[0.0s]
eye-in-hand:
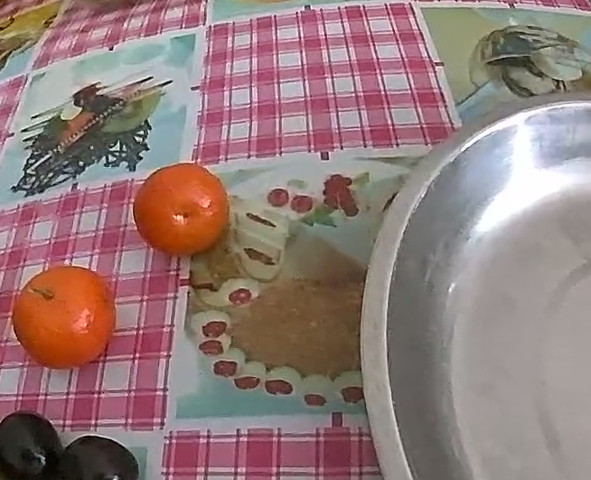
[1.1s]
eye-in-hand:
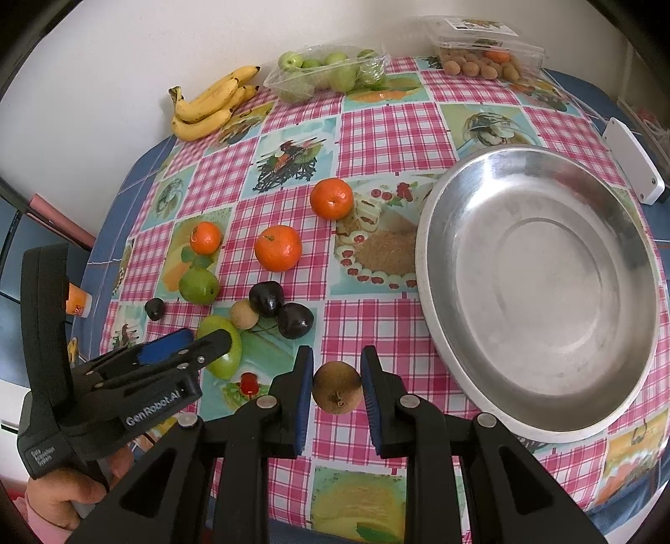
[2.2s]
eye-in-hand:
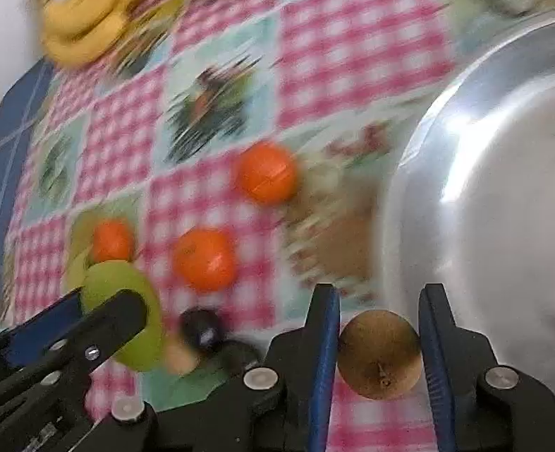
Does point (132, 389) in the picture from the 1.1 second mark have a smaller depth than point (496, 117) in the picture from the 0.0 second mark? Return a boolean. True
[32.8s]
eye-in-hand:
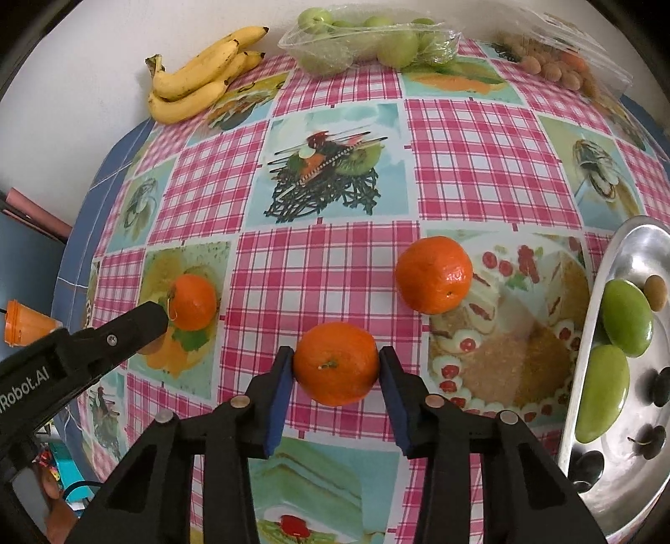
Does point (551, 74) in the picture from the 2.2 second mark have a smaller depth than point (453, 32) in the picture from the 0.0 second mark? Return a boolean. True
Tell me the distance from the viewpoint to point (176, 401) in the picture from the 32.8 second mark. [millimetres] 151
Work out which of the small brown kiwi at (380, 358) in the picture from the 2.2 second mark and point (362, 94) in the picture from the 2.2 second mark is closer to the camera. small brown kiwi at (380, 358) in the picture from the 2.2 second mark
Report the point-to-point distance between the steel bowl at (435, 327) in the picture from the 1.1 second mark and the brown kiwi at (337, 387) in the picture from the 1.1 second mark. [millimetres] 67
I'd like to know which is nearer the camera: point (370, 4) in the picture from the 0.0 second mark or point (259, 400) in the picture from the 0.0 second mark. point (259, 400) in the picture from the 0.0 second mark
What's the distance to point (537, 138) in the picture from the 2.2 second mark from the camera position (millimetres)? 182
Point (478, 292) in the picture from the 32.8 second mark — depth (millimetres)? 121
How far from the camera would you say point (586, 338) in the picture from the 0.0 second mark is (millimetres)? 181
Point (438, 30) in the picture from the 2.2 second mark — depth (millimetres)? 233
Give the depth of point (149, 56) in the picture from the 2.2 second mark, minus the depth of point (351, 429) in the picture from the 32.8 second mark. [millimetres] 280
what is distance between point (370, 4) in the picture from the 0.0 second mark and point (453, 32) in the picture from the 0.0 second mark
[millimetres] 52
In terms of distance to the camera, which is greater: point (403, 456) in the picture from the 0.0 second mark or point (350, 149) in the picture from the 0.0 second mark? point (350, 149) in the picture from the 0.0 second mark
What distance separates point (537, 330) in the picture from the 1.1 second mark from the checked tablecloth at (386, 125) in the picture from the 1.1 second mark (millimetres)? 253
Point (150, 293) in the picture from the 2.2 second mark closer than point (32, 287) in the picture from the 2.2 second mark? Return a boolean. True
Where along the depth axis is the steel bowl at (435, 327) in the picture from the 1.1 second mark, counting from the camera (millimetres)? 136
